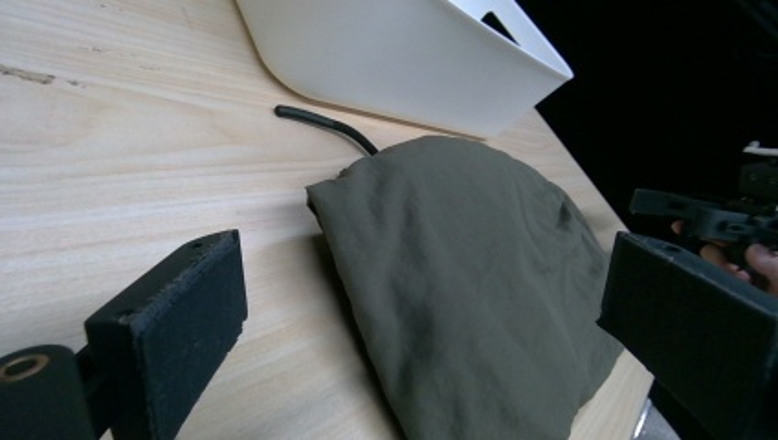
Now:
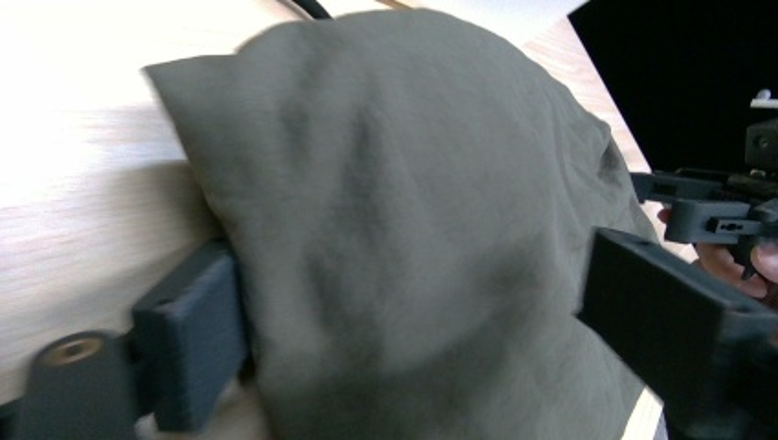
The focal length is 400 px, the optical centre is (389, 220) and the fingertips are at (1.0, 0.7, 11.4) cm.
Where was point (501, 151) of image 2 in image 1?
[487, 214]
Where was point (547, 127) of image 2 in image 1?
[513, 198]
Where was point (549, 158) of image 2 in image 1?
[515, 217]
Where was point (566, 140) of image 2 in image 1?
[529, 204]
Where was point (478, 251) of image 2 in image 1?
[477, 272]
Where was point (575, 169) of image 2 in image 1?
[536, 222]
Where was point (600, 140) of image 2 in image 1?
[556, 201]
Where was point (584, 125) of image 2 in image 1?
[543, 192]
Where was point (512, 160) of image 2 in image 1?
[494, 218]
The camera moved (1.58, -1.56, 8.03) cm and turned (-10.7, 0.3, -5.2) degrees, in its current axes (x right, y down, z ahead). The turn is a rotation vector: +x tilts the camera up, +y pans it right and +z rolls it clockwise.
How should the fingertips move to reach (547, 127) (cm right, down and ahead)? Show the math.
In image 1: (513, 198)
Lens distortion: small
Without the rotation = (513, 198) rotated by (10.7, -0.3, 5.2) degrees = (519, 133)
Shift in x = 519 - 547 = -28 px
Pixels from centre = 519 - 389 = 130 px
Depth = (focal length · move right - pixels from centre · move ahead) / shift = (400 · 1.58 - 130 · 8.03) / (-28) = (632 - 1043.9) / (-28) = -411.9 / (-28) = 14.7 cm
Right of the camera = (x - centre x) · depth / focal length = (547 - 389) · 14.7 / 400 = 5.8 cm
Down from the camera = (y - centre y) · depth / focal length = (127 - 220) · 14.7 / 400 = -3.4 cm
Offset = (right, down, depth) - fingertips = (5.8, -3.4, 14.7) - (1.0, 0.7, 11.4) = (4.8, -4.1, 3.3) cm
Between the fingers? no
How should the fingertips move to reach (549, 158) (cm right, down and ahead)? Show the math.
In image 1: (515, 217)
Lens distortion: small
Without the rotation = (515, 217) rotated by (10.7, -0.3, 5.2) degrees = (518, 153)
Shift in x = 518 - 549 = -31 px
Pixels from centre = 518 - 389 = 129 px
Depth = (focal length · move right - pixels from centre · move ahead) / shift = (400 · 1.58 - 129 · 8.03) / (-31) = (632 - 1035.87) / (-31) = -403.87 / (-31) = 13.0 cm
Right of the camera = (x - centre x) · depth / focal length = (549 - 389) · 13.0 / 400 = 5.2 cm
Down from the camera = (y - centre y) · depth / focal length = (158 - 220) · 13.0 / 400 = -2.0 cm
Offset = (right, down, depth) - fingertips = (5.2, -2.0, 13.0) - (1.0, 0.7, 11.4) = (4.2, -2.7, 1.6) cm
Between the fingers? no
